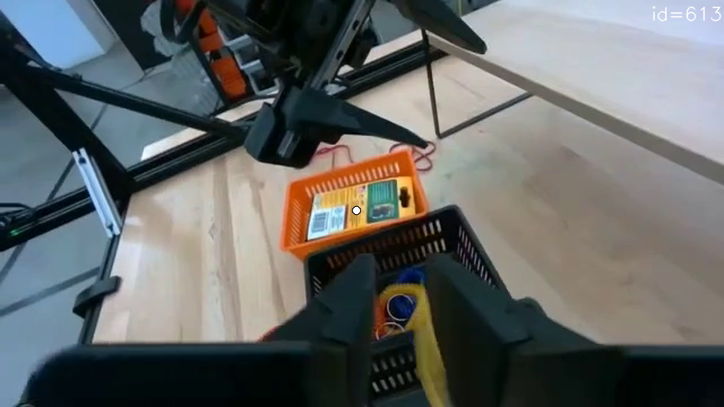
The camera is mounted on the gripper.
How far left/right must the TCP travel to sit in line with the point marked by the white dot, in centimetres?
1.9 centimetres left

